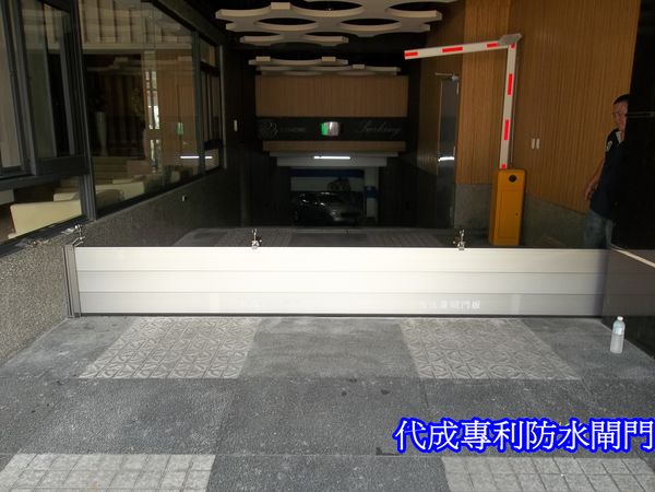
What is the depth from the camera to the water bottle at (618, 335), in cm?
341.5
